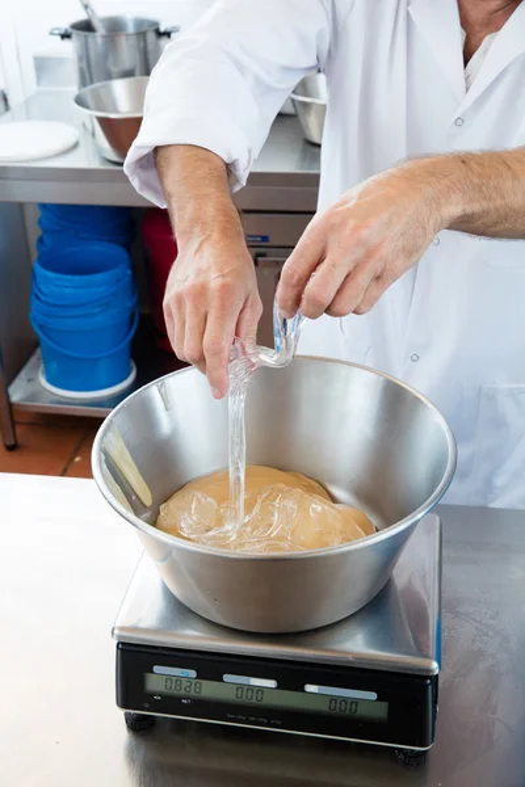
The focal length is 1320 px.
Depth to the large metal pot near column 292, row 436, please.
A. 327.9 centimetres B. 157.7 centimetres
B

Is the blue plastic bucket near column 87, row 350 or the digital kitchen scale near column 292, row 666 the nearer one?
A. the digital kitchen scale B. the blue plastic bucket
A

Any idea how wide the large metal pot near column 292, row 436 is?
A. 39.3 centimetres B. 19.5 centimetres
A

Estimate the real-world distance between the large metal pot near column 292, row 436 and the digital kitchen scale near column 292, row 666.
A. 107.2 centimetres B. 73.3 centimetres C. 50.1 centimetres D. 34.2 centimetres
D

